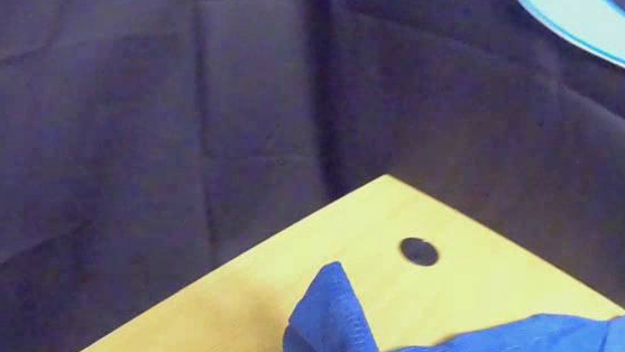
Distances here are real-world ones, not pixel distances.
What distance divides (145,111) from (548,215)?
0.600 meters

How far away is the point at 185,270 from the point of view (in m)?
0.642

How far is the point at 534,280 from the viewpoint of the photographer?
37.5cm

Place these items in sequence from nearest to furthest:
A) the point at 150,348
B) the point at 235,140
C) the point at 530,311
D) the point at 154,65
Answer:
the point at 150,348 → the point at 530,311 → the point at 154,65 → the point at 235,140

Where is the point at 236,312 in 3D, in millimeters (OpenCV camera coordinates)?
(-74, 138, 304)

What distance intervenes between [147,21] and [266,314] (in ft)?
1.588

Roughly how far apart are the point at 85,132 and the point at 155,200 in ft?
0.595

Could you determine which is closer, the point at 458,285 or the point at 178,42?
the point at 458,285

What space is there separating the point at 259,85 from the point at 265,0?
0.165 meters

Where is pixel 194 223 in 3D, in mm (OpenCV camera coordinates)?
(-215, 89, 623)

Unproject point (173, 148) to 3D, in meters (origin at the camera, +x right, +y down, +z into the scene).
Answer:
(-0.225, -0.060, 0.556)

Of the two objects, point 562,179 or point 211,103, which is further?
point 211,103

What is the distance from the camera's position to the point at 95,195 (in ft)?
1.618

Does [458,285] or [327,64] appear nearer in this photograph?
[458,285]

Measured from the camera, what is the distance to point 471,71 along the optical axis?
0.409 meters

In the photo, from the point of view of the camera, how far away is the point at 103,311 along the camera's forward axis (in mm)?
541

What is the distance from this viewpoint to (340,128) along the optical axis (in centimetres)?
58.9

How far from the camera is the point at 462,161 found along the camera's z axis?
46.5cm

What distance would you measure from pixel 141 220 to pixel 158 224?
1.34 inches

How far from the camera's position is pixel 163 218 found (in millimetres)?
584

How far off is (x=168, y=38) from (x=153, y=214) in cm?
32.5

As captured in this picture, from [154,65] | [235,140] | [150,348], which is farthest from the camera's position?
[235,140]

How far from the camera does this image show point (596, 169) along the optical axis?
33.8cm
